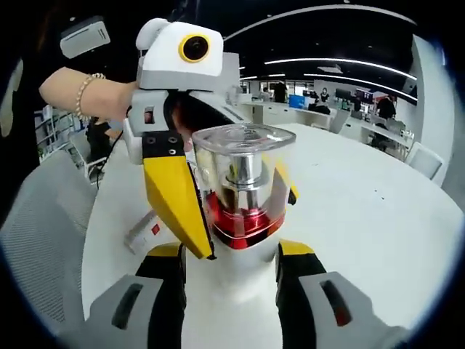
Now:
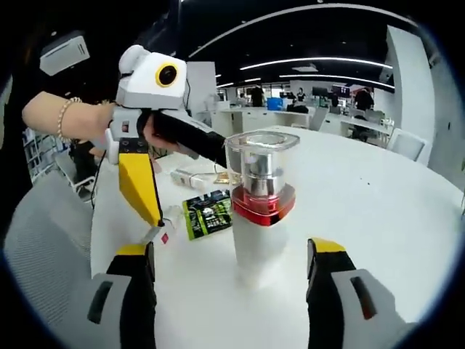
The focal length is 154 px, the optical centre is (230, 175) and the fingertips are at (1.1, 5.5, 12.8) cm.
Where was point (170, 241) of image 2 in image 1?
[161, 233]
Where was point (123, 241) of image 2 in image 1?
[123, 227]
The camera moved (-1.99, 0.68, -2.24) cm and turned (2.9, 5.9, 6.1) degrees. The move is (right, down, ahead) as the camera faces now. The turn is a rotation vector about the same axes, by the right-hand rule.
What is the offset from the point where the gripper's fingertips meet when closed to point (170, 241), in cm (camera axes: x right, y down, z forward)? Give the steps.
Match in image 1: (161, 233)
Lens distortion: large, but it mostly cancels out here
With the camera's turn undone = (161, 233) rotated by (-2.9, -5.9, -6.1) degrees = (147, 254)
Shift in x = 147 - 170 = -23 px
Pixels from centre = 147 - 230 = -83 px
Depth = (focal length * move right - pixels from centre * move ahead) / shift = (154 * (-1.99) - (-83) * (-2.24)) / (-23) = (-306.46 - 185.92) / (-23) = -492.38 / (-23) = 21.4 cm
Right of the camera ~ -9.5 cm
Down from the camera ~ 10.5 cm
Offset = (right, down, depth) - fingertips = (-9.5, 10.5, 21.4) - (1.1, 5.5, 12.8) = (-10.6, 5.0, 8.6) cm
Is that point where the fingertips would close? no
